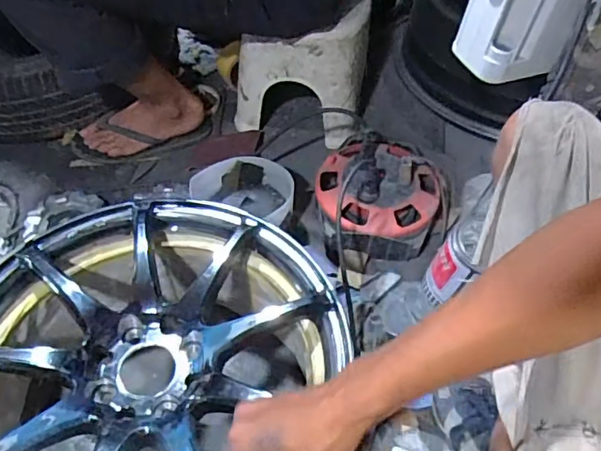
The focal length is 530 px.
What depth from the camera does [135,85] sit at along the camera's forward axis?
0.872 m

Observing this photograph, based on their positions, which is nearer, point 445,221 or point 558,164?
point 558,164

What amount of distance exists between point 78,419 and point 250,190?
19.18 inches

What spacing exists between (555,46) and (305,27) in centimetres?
36.5

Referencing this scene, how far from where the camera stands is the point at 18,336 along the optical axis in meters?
0.629

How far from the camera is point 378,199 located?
32.89 inches

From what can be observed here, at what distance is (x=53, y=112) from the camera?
939mm

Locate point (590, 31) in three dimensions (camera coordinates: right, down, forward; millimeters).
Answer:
(335, -224, 615)

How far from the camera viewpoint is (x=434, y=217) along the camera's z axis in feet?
2.743

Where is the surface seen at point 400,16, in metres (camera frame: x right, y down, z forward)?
(0.218, -0.455, 1.156)

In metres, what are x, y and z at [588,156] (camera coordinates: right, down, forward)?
(0.262, -0.062, 0.482)

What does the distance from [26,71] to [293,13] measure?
45.7 cm

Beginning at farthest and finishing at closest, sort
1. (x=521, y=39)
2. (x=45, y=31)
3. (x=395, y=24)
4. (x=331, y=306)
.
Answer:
(x=395, y=24) → (x=45, y=31) → (x=521, y=39) → (x=331, y=306)

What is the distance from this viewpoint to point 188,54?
1137 mm

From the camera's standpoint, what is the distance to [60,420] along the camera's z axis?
50.9 cm

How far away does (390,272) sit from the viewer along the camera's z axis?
851 millimetres

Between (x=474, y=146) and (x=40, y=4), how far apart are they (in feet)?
2.574

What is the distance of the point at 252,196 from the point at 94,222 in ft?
1.002

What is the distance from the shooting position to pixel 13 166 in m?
0.956

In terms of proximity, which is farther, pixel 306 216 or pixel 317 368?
pixel 306 216

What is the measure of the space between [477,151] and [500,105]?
0.334ft

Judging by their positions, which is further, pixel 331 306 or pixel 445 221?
pixel 445 221

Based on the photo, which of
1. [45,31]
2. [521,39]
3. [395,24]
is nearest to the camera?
[521,39]
